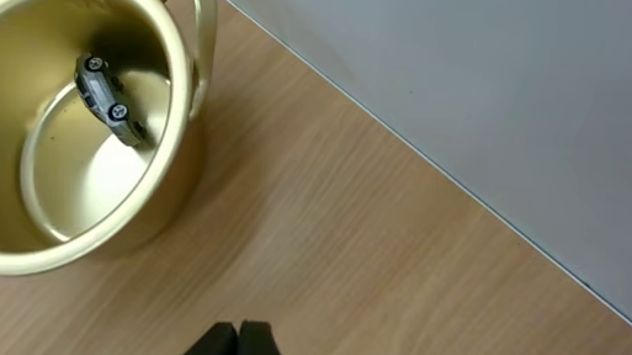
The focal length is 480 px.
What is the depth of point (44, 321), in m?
0.287
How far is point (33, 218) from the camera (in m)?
0.294
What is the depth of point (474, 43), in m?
0.134
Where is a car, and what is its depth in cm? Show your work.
Pixel: (109, 99)
Endpoints: (82, 57), (133, 147)
Apparent size = √((133 − 82)² + (147 − 57)²) = 103 px
True size ≈ 6.1 cm
Distance from the camera = focal length × true size / apparent size = 480 × 6.1 / 103 = 28.4 cm
